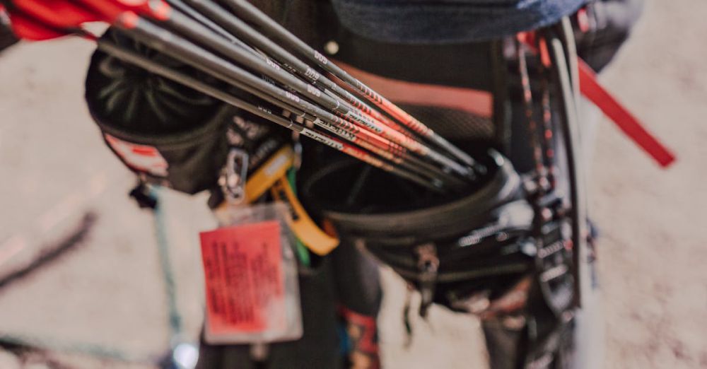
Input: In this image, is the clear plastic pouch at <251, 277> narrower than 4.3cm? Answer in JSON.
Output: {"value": false}
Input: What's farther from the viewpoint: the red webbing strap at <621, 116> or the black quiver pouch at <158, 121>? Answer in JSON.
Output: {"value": "red webbing strap"}
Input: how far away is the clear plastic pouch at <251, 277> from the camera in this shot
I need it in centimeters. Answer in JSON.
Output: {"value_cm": 81.8}
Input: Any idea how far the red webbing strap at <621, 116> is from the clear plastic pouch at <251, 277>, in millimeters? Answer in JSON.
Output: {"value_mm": 409}
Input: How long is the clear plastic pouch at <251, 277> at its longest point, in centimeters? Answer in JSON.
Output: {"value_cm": 12.9}
